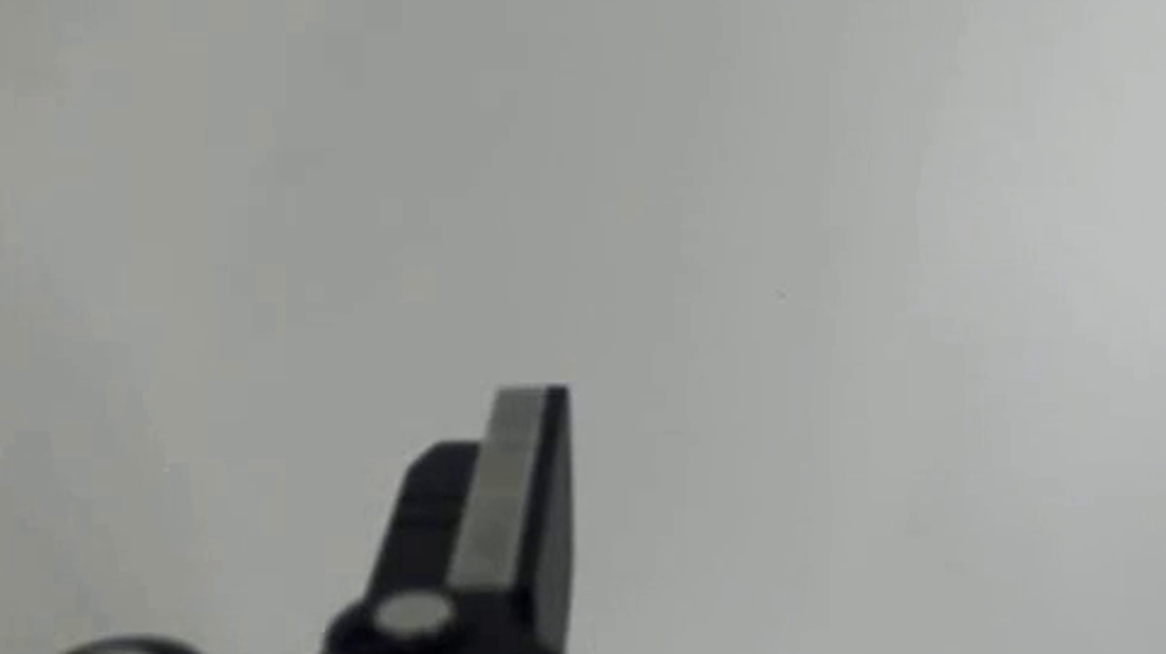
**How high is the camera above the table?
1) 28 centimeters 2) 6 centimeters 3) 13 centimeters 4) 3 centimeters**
1

